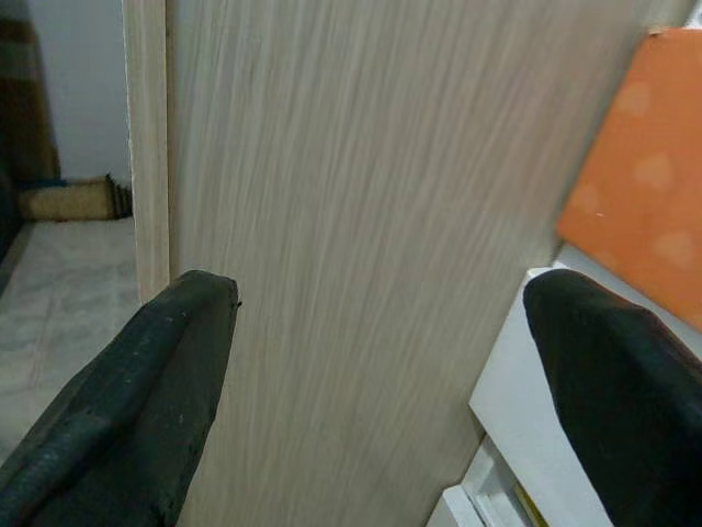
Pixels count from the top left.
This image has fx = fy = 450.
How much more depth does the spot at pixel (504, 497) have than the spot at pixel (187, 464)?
around 339 millimeters
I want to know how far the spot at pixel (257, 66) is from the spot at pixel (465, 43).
around 102 millimeters
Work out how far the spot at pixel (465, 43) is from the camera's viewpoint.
around 213 millimeters
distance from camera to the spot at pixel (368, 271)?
around 262 millimeters
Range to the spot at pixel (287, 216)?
around 225 millimeters
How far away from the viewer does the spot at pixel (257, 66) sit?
around 184 millimeters
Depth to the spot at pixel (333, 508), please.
around 393 millimeters
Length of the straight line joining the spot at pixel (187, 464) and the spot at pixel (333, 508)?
around 371 millimeters
